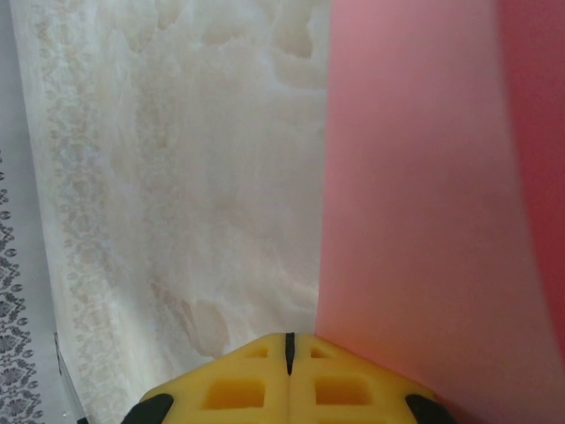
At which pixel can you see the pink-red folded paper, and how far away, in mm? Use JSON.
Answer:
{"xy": [431, 201], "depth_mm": 64}

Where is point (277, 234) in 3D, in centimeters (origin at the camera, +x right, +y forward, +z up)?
(-0.1, 10.0, -0.6)

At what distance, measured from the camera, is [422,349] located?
6.9 centimetres

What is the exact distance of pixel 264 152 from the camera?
0.100 metres

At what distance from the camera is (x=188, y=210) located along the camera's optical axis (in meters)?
0.143

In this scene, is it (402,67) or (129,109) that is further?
(129,109)

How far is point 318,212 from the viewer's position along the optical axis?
0.285 feet

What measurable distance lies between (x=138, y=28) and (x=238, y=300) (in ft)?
0.400

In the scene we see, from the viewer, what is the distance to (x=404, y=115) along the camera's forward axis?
0.066m

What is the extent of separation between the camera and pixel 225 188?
11.9 cm

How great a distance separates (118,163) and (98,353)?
0.222 m

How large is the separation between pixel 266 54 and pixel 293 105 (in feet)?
0.056

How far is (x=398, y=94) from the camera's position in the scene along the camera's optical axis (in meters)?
0.066

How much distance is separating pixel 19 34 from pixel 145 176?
43.4 centimetres

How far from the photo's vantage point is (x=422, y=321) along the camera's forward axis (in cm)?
6.9

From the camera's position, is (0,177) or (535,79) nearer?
(535,79)

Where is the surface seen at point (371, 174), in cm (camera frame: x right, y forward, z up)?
(1.8, 7.3, 0.7)

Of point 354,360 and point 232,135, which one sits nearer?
point 354,360
